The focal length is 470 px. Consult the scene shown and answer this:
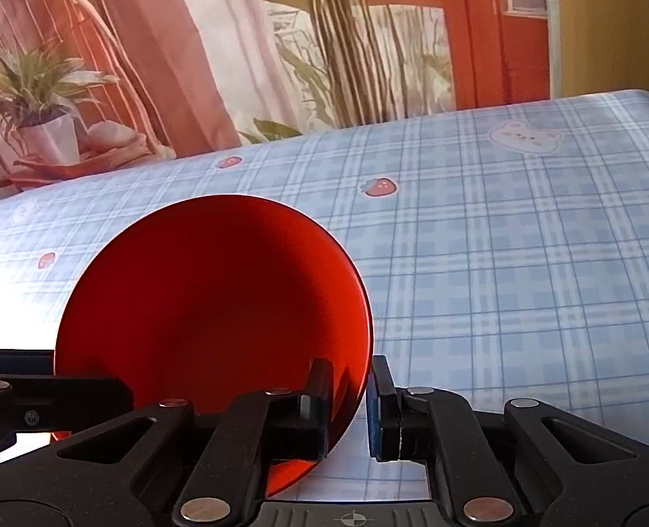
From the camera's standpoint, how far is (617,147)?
35.0cm

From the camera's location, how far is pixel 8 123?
68.7cm

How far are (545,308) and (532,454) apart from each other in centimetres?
22.1

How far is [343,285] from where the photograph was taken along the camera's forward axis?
16.1cm

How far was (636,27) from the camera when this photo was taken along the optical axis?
0.390 m

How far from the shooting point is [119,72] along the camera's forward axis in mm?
583

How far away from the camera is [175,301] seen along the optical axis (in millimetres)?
191

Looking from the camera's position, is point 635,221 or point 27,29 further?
point 27,29

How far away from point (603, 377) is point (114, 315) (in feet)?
0.796

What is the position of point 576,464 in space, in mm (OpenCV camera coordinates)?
(38, 31, 62)

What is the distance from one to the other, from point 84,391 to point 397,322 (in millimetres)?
196

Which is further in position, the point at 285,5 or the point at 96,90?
the point at 96,90

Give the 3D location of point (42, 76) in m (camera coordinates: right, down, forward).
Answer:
(-0.433, -0.280, 0.601)

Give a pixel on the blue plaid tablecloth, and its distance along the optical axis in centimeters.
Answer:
[563,268], 28.4 centimeters

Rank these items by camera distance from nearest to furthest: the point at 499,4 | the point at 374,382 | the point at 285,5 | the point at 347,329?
the point at 374,382 < the point at 347,329 < the point at 499,4 < the point at 285,5

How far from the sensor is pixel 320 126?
592mm

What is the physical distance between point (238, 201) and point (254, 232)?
0.044ft

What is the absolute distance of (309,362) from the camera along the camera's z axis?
176 millimetres
